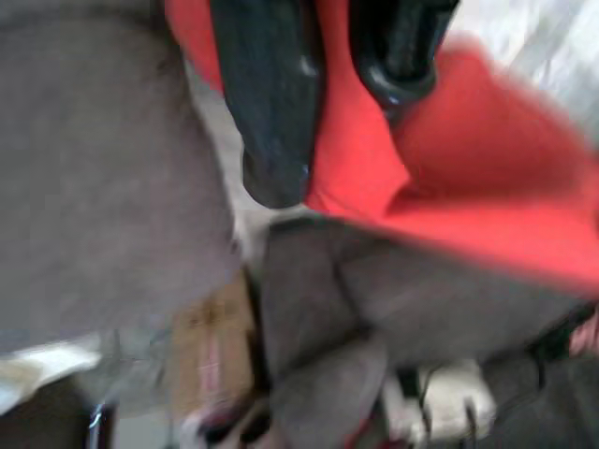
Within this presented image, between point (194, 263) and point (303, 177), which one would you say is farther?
point (194, 263)

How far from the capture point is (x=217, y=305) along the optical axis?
43.66 inches

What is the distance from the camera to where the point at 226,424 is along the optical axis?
0.874 meters

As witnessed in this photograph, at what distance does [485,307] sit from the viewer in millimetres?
908

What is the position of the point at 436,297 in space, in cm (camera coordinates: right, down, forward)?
(31.6, 17.9, 88.3)

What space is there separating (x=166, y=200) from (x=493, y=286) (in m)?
0.849

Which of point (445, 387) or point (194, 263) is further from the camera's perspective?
point (445, 387)

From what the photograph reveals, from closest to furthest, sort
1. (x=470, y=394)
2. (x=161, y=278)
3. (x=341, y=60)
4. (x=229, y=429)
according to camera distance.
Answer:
(x=341, y=60) → (x=161, y=278) → (x=229, y=429) → (x=470, y=394)

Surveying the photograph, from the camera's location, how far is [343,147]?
63 mm

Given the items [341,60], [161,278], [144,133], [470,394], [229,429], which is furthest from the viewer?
[470,394]

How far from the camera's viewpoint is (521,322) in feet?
3.215

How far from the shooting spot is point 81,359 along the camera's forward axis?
31.75 inches

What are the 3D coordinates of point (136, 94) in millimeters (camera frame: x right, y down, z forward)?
(-125, -96, 275)

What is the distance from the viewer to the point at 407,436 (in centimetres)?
99.0

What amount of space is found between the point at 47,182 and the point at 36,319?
13.4 centimetres

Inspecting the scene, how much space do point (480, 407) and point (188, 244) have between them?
1.008m

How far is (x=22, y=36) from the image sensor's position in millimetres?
274

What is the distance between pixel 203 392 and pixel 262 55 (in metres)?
1.046

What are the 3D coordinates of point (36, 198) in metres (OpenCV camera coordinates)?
(-0.194, -0.017, 0.266)

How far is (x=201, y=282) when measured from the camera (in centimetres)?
36.5

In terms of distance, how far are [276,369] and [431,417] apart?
479 millimetres

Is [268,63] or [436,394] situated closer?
[268,63]

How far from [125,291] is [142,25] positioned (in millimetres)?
231
